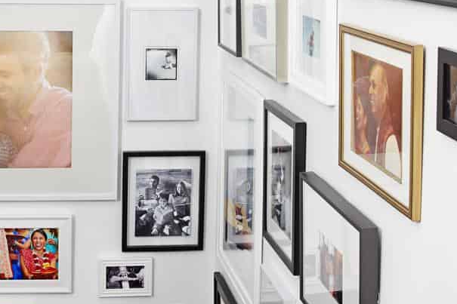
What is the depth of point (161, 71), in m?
2.574
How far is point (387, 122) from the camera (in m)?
1.148
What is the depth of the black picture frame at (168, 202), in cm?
261.7
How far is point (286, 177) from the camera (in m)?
1.817
